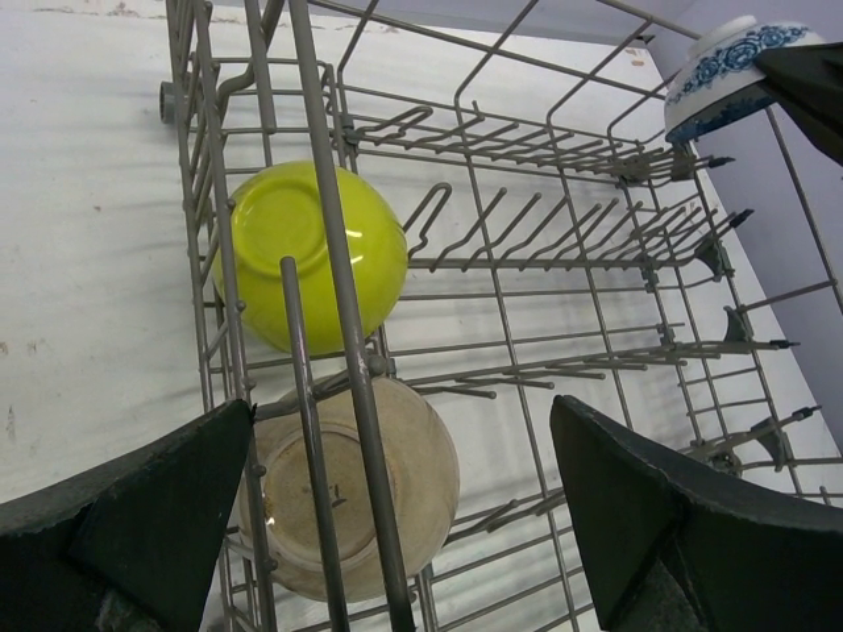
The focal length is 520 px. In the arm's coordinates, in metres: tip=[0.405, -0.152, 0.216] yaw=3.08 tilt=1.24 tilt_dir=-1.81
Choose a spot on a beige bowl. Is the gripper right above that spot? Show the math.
Beige bowl: at (356, 487)
Where the gripper would land: (323, 436)
Error right in the image ≈ 0.013 m
Error up in the image ≈ -0.020 m
Image right, in the arm's axes = (cos(yaw), sin(yaw)) = (cos(3.08), sin(3.08)) = (-0.998, 0.062)
Image up, in the arm's axes = (-sin(yaw), cos(yaw)) = (-0.062, -0.998)
Move = error right * image right + error up * image up = 0.013 * (-0.998, 0.062) + (-0.020) * (-0.062, -0.998) = (-0.012, 0.021) m
New position = tip + move = (0.405, -0.152) + (-0.012, 0.021) = (0.393, -0.131) m
Distance to move = sqrt((-0.012)^2 + 0.021^2) = 0.024 m
Lined up (within 0.02 m)? 0.024 >= 0.02, so no
